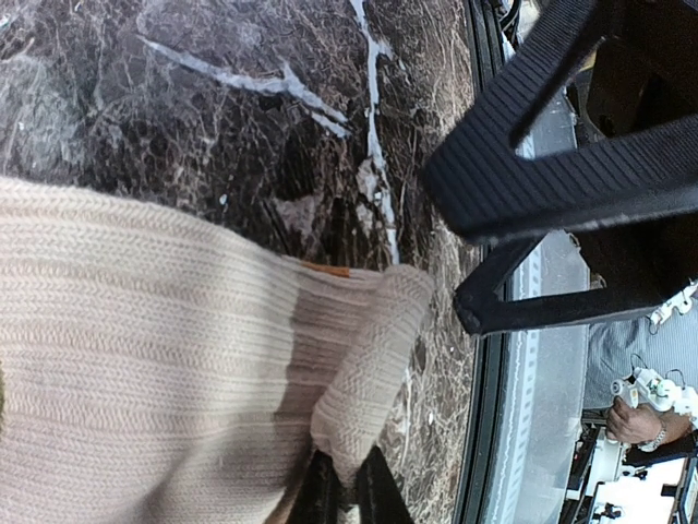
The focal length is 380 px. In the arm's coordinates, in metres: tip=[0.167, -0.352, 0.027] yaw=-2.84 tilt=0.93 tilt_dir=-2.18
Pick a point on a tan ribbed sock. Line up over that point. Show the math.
Tan ribbed sock: at (172, 352)
Spot straight below the gripper: (308, 444)
Offset right in the picture ≈ -0.044 m
Offset up in the picture ≈ 0.033 m
Picture right, in the arm's axes = (cos(yaw), sin(yaw)) = (cos(-2.84), sin(-2.84)) = (-0.955, -0.297)
Picture up, in the arm's axes = (-sin(yaw), cos(yaw)) = (0.297, -0.955)
Move = offset right · picture right + offset up · picture up = -0.044 · (-0.955, -0.297) + 0.033 · (0.297, -0.955) = (0.052, -0.018) m
Target = tip + move = (0.167, -0.352) + (0.052, -0.018) = (0.219, -0.370) m
Length of the move = √(0.052² + (-0.018)²) = 0.055 m
Lined up already (within 0.02 m)? 0.055 ≥ 0.02, so no
